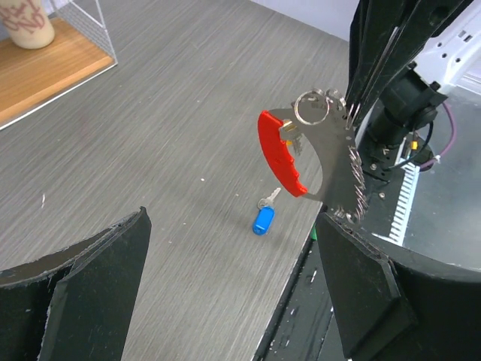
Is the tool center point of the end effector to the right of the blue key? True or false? False
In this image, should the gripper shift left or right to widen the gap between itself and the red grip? Left
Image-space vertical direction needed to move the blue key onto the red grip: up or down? Up
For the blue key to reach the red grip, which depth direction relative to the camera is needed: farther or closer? Closer
